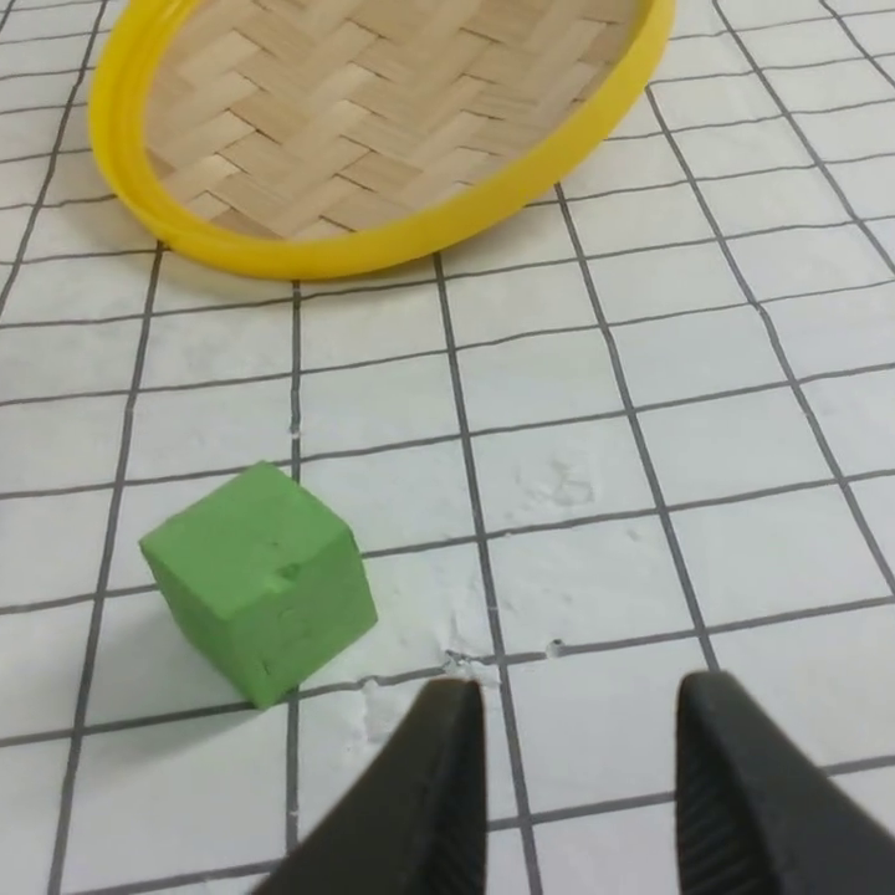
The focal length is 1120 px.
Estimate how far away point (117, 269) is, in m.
0.39
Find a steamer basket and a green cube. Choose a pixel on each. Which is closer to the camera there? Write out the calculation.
Steamer basket: pixel (328, 132), depth: about 41.3 cm
Green cube: pixel (251, 557), depth: about 24.1 cm
Compare the depths: 24.1 < 41.3
Closer: green cube
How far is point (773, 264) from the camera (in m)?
0.37
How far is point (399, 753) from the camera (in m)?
0.10
